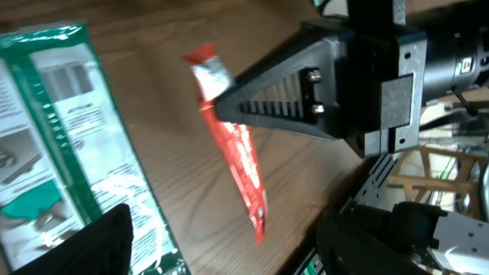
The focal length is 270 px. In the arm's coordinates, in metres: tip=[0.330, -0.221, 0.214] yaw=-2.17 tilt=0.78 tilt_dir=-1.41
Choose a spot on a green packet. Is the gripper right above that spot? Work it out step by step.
Green packet: at (52, 167)
Going straight down, the gripper lands at: (107, 168)
Offset right in the picture ≈ -0.047 m
Offset up in the picture ≈ 0.004 m
Picture right, in the arm's axes = (cos(yaw), sin(yaw)) = (cos(-2.17), sin(-2.17)) = (-0.564, -0.826)
Picture up, in the arm's axes = (-sin(yaw), cos(yaw)) = (0.826, -0.564)
Move = offset right × picture right + offset up × picture up = -0.047 × (-0.564, -0.826) + 0.004 × (0.826, -0.564) = (0.030, 0.037) m
Target = tip + move = (0.330, -0.221) + (0.030, 0.037) = (0.360, -0.184) m
Length of the move = √(0.030² + 0.037²) = 0.048 m
Lined up (within 0.02 m)? 0.048 ≥ 0.02, so no
